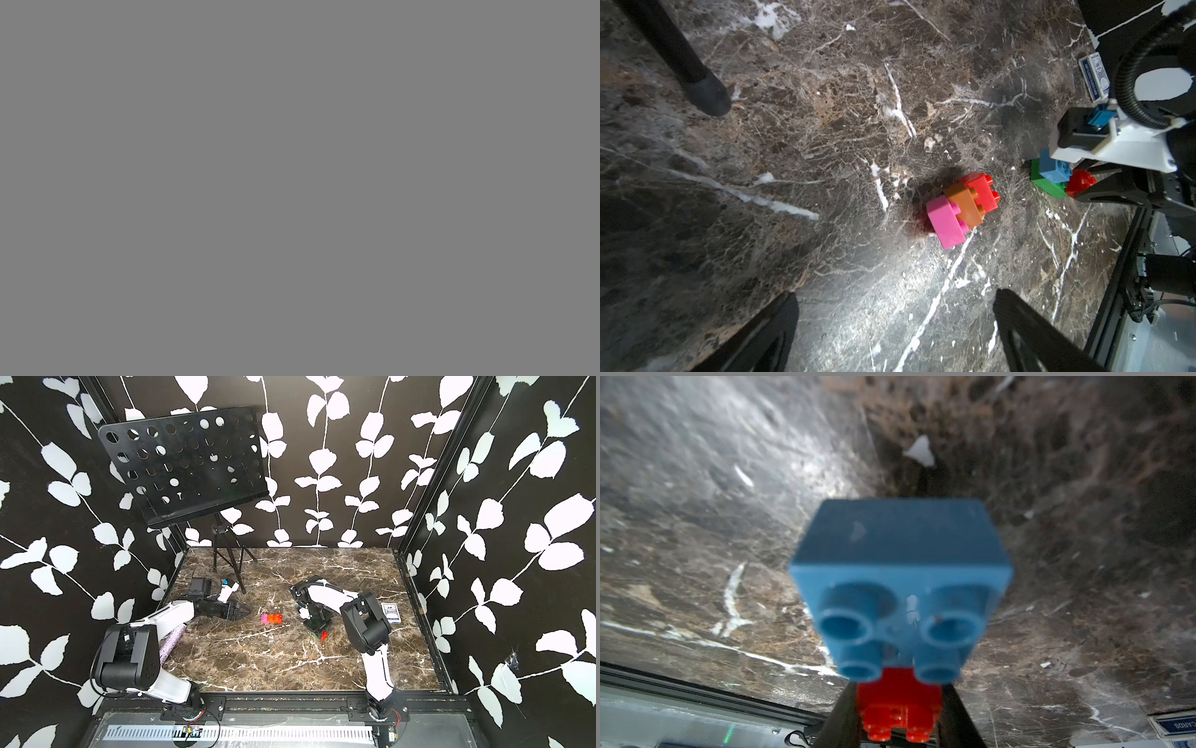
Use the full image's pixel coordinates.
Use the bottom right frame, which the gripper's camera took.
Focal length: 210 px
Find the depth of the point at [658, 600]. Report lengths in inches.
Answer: 4.0
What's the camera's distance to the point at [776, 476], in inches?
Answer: 2.4
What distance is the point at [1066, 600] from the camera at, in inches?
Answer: 3.7
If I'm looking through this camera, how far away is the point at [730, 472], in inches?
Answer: 2.4
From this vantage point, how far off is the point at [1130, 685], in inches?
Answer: 6.1
